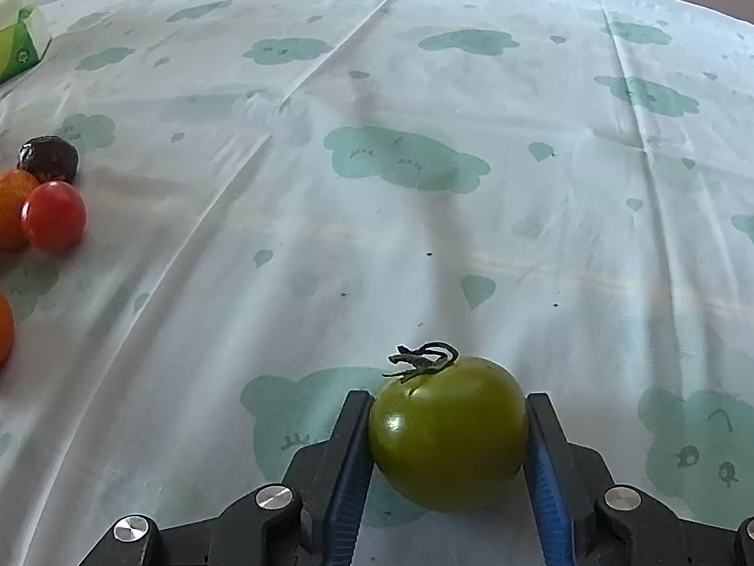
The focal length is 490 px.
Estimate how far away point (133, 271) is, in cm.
15.9
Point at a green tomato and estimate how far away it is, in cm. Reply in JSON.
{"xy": [450, 430], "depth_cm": 9.6}
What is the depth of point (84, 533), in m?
0.096
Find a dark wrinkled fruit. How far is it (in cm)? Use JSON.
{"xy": [50, 159], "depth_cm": 17.3}
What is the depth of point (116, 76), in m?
0.275
